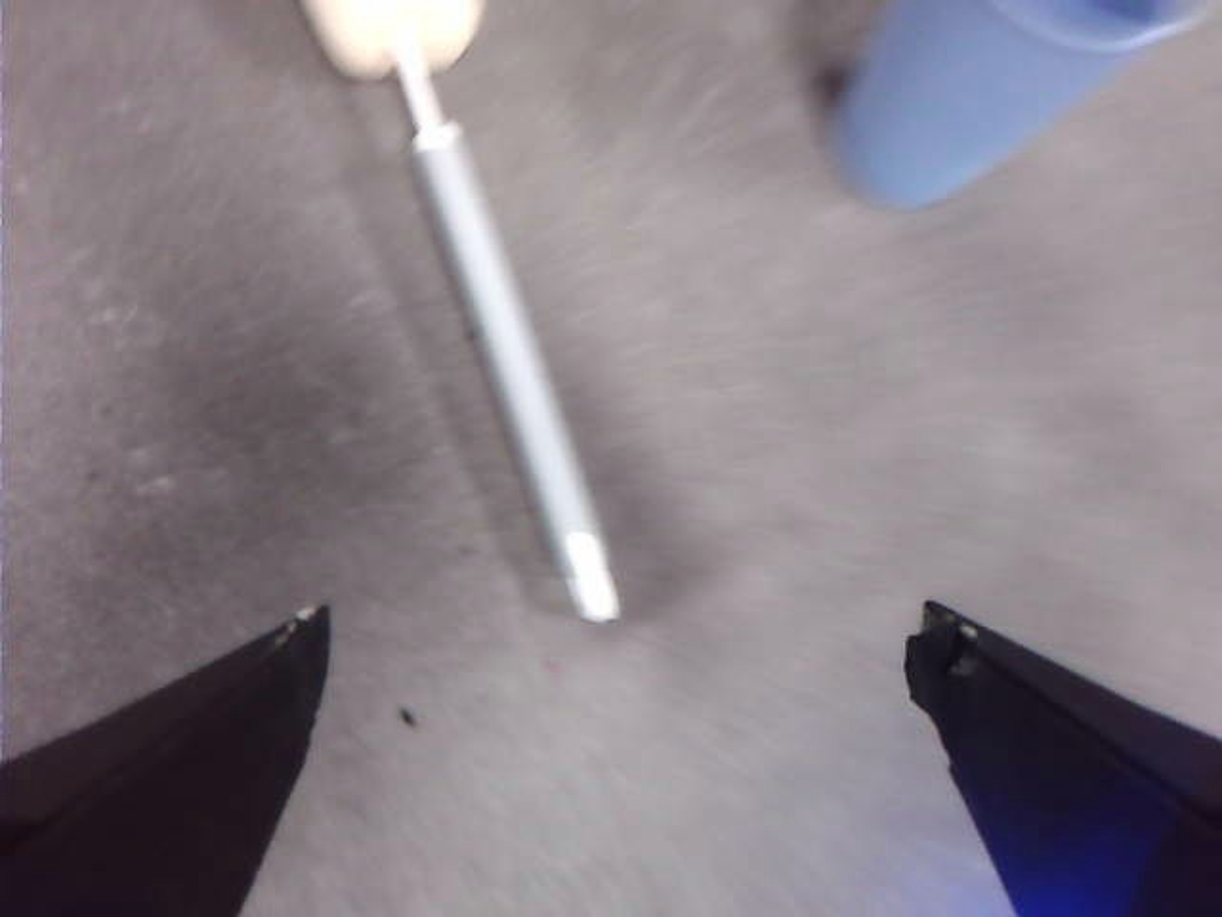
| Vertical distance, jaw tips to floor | 5.0in |
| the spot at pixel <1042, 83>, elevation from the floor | 3.1in |
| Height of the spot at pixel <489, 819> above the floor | 0.0in |
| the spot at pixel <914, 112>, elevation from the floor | 1.6in |
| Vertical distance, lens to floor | 10.1in |
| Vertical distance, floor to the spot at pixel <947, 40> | 2.8in |
